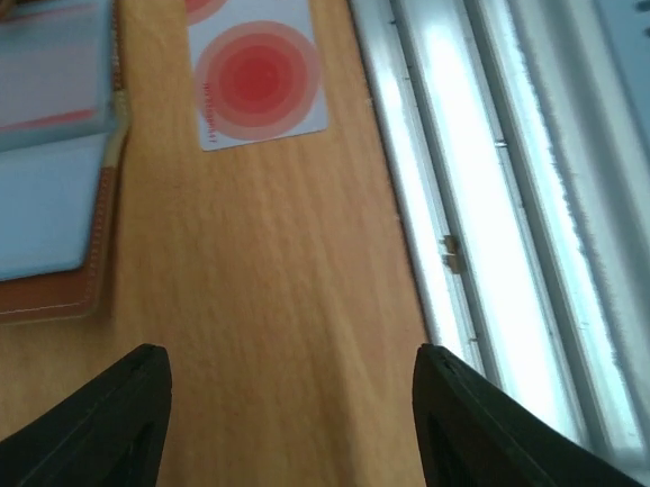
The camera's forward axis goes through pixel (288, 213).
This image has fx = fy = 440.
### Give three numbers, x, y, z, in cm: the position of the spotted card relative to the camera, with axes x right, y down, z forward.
(-1.5, -6.9, 18.7)

